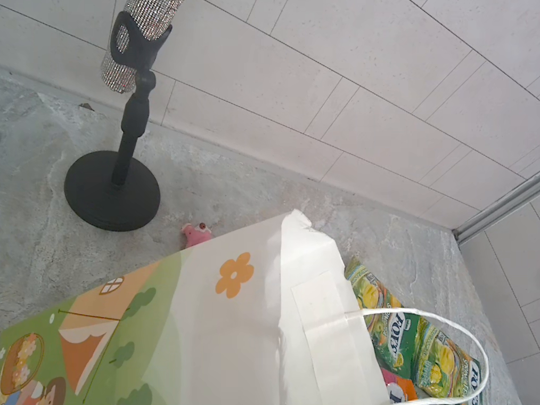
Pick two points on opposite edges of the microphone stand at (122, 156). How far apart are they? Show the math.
True size ~ 22.5 cm
Opposite edges: (100, 228), (162, 34)
Apparent size = sqrt((162 - 100)**2 + (228 - 34)**2) = 204 px
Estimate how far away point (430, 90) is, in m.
0.612
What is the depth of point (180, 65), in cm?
52.8
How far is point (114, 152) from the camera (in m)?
0.486
